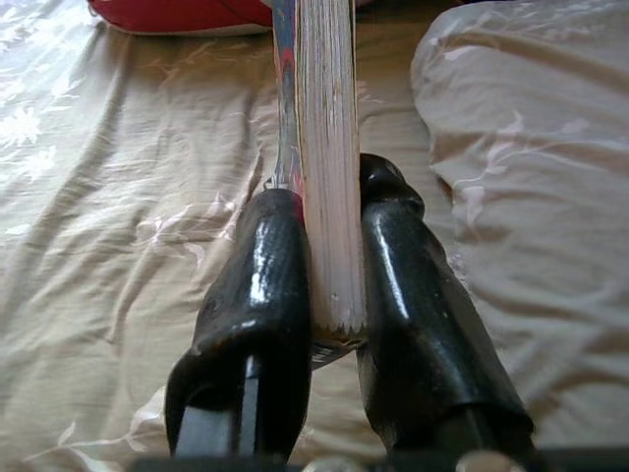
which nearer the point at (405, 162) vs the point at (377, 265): the point at (377, 265)
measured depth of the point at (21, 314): 426 mm
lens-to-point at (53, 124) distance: 616 mm
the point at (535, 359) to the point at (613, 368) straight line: 48 mm
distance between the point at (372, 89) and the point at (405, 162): 156 mm
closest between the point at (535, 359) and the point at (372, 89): the point at (535, 359)
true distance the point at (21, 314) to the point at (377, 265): 491 mm
